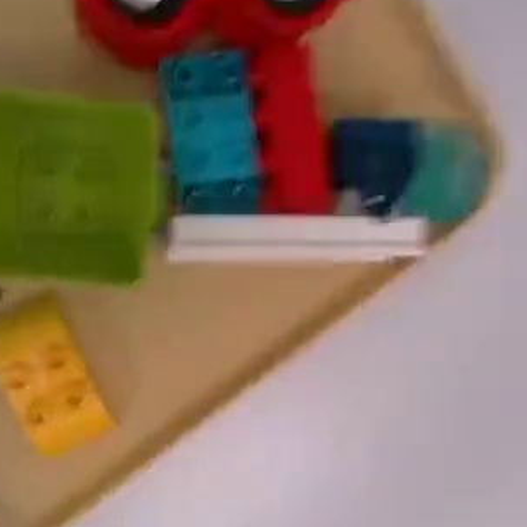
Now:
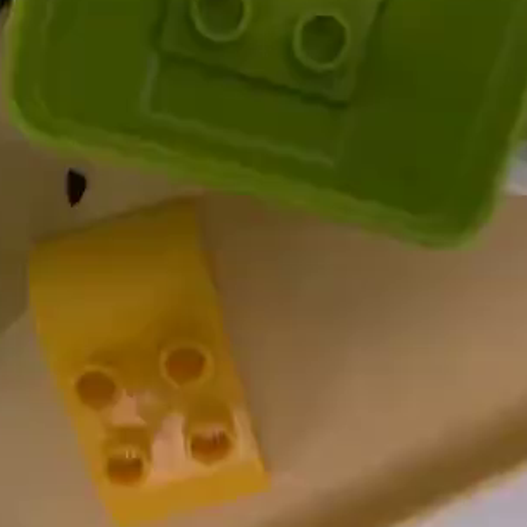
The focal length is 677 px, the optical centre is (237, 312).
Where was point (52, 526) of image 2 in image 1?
[12, 472]
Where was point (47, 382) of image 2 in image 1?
out of view
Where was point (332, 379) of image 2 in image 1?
[141, 368]
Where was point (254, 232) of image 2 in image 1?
[87, 301]
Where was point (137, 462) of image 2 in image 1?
[40, 416]
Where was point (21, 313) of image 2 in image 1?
out of view
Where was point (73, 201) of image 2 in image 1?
out of view
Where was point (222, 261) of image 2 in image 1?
[74, 318]
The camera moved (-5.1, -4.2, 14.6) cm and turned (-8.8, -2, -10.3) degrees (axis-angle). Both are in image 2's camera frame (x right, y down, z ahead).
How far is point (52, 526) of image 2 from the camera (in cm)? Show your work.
Match in image 1: (12, 472)
Lens distortion: small
Corrected for the turn = (12, 472) rotated by (8.8, 2, 10.3) degrees = (27, 326)
Parallax in y = 326 - 526 = -200 px
Pixels from centre = 326 - 312 = 14 px
Depth = (focal length * move down - pixels from centre * move ahead) / parallax = (677 * (-4.2) - 14 * 14.6) / (-200) = (-2843.4 - 204.4) / (-200) = -3047.8 / (-200) = 15.2 cm
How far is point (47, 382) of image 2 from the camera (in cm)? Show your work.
Match in image 1: out of view, so can't triangulate
Depth ~ 14.2 cm
